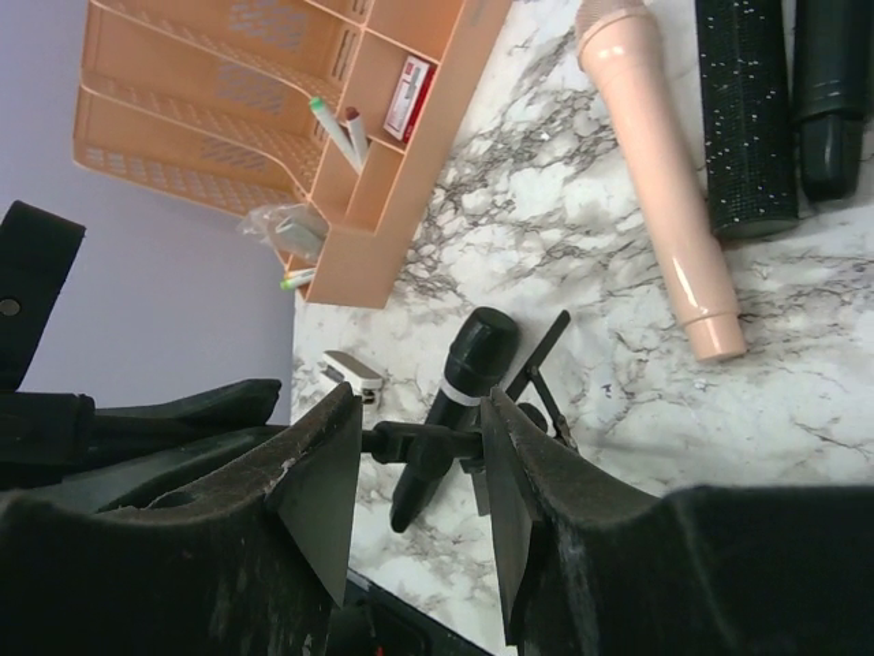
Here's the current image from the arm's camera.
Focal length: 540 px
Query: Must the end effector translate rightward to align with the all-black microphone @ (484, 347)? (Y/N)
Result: Y
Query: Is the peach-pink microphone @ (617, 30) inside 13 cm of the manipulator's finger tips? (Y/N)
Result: N
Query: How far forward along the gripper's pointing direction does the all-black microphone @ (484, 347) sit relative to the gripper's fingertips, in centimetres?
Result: Around 16.1 cm forward.
